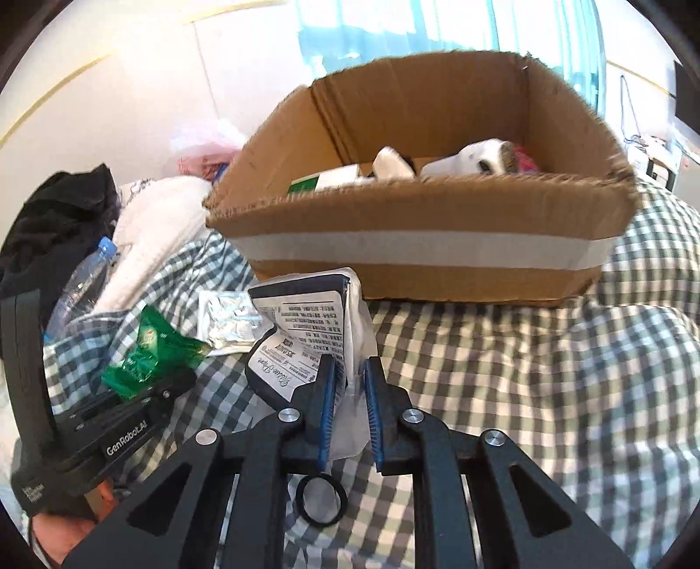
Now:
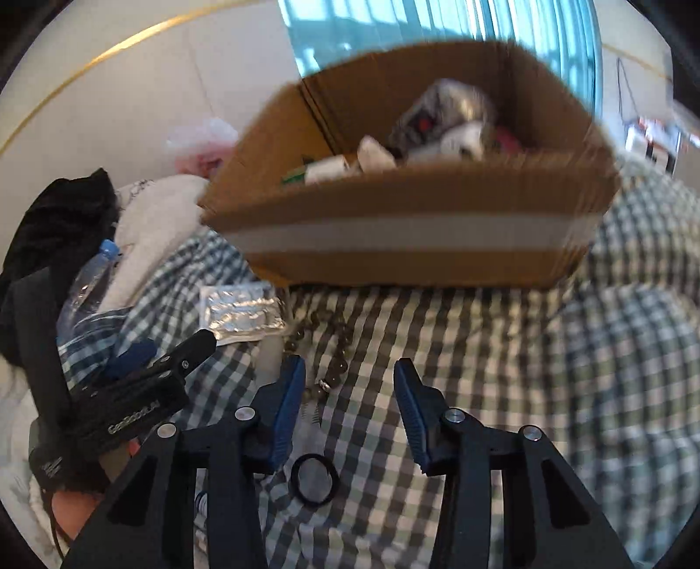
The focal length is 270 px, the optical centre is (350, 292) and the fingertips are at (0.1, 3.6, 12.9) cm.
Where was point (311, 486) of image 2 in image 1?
[317, 506]
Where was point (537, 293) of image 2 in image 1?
[547, 312]
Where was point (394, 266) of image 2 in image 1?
[406, 281]
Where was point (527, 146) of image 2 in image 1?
[542, 164]
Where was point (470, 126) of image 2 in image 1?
[488, 140]
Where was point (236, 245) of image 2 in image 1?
[240, 250]
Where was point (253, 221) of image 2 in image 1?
[261, 227]
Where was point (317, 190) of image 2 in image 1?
[330, 198]
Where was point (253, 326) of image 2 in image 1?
[255, 337]
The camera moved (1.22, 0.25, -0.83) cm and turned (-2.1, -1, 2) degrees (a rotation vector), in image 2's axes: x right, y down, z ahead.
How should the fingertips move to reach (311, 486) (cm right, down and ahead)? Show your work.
Same point in image 1: (317, 506)
Lens distortion: too large to triangulate
Estimated depth ≈ 14.6 cm
Right of the camera ≈ -2.7 cm
Down from the camera ≈ 13.1 cm
From the fingertips = (right, down, depth) - fingertips = (-2.7, 13.1, 14.6) - (0.1, 3.6, 12.9) = (-2.8, 9.5, 1.7) cm
Between the fingers? no
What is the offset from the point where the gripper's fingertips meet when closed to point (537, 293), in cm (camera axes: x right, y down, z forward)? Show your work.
Same point in image 1: (547, 312)
Lens distortion: too large to triangulate
Estimated depth ≈ 18.7 cm
Right of the camera ≈ 15.7 cm
Down from the camera ≈ 0.1 cm
From the fingertips = (right, down, depth) - fingertips = (15.7, 0.1, 18.7) - (0.1, 3.6, 12.9) = (15.6, -3.5, 5.8) cm
Between the fingers? no
